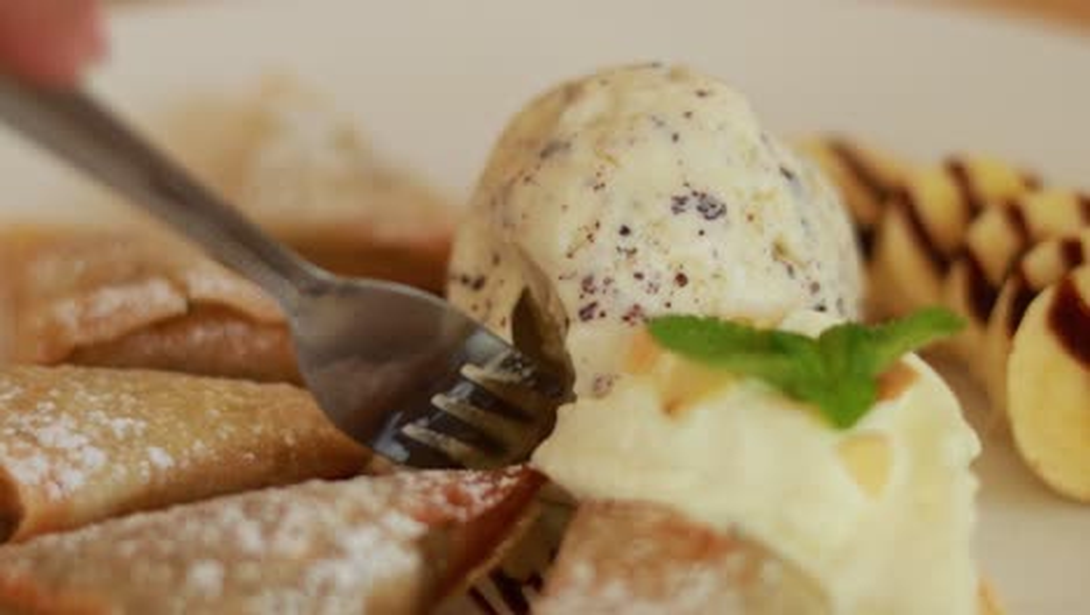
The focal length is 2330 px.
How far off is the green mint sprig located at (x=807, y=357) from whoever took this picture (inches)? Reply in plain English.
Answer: The green mint sprig located at (x=807, y=357) sits 11.0 in from the camera.
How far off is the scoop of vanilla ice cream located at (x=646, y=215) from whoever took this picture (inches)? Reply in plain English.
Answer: The scoop of vanilla ice cream located at (x=646, y=215) sits 12.1 in from the camera.
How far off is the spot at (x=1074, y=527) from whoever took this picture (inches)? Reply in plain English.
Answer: The spot at (x=1074, y=527) sits 12.5 in from the camera.
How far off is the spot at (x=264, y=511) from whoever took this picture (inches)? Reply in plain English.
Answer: The spot at (x=264, y=511) sits 11.0 in from the camera.
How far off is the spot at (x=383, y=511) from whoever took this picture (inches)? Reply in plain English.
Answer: The spot at (x=383, y=511) sits 11.1 in from the camera.
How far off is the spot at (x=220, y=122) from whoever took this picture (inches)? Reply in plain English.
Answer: The spot at (x=220, y=122) sits 15.9 in from the camera.
